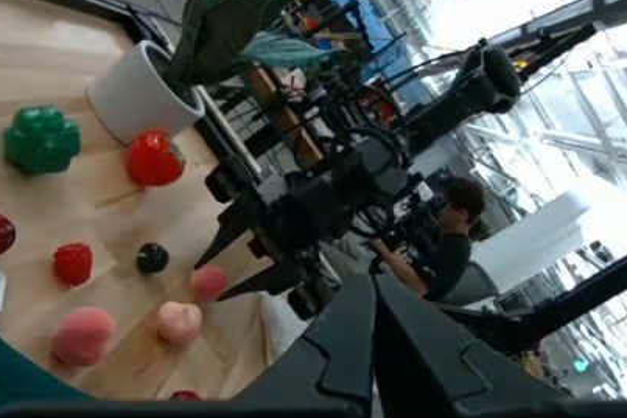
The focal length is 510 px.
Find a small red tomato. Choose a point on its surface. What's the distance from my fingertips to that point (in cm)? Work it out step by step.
Where the fingertips would meet: at (381, 301), depth ≈ 11.0 cm
Small red tomato: at (73, 255), depth ≈ 32.2 cm
Ahead = object depth − fingertip depth = 32.2 − 11.0 = 21.2 cm
Right of the fingertips ≈ -17.7 cm
Down from the fingertips ≈ 0.8 cm
Distance = √(ahead² + right² + down²) = √(21.2² + (-17.7)² + 0.8²) = 27.6 cm
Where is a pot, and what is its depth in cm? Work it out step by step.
Pixel: (139, 104)
Opposite edges: (115, 62), (170, 136)
Apparent size = √((170 − 115)² + (136 − 62)²) = 92 px
True size ≈ 8.8 cm
Distance = focal length × true size / apparent size = 510 × 8.8 / 92 = 48.8 cm
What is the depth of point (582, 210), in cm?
398.0
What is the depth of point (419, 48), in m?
4.51
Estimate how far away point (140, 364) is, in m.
0.34
